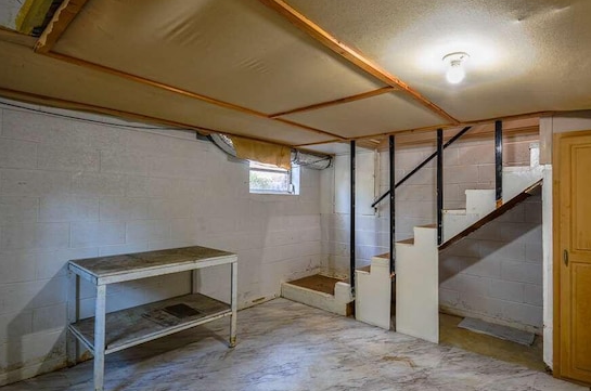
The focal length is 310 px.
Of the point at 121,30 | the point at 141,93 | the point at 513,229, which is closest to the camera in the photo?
the point at 121,30

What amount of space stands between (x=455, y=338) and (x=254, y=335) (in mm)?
2012

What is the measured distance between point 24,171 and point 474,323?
446 centimetres

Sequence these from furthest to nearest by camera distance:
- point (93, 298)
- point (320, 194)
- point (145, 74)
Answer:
point (320, 194) → point (93, 298) → point (145, 74)

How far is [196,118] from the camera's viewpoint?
2.82 metres

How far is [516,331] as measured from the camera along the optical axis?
127 inches

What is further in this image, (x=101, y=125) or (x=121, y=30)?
(x=101, y=125)

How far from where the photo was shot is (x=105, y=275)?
2058 mm

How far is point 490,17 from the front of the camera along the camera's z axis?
1.23 m

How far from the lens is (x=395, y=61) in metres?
1.62

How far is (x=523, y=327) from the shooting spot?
3285mm

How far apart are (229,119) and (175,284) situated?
1.73 meters

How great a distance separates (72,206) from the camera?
8.19ft

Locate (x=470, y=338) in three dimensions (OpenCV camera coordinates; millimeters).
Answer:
(1740, 1431, 3097)

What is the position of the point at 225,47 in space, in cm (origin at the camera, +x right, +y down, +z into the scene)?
(-34, -71, 149)

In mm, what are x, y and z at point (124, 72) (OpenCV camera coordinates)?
(-993, -714, 1802)

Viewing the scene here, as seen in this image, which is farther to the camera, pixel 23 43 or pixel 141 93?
pixel 141 93

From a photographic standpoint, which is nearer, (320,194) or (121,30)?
(121,30)

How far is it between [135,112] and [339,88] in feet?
5.78

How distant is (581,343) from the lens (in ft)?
7.62

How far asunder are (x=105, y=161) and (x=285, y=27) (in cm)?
216

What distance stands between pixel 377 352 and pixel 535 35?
100 inches

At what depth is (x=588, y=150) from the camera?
7.63 feet
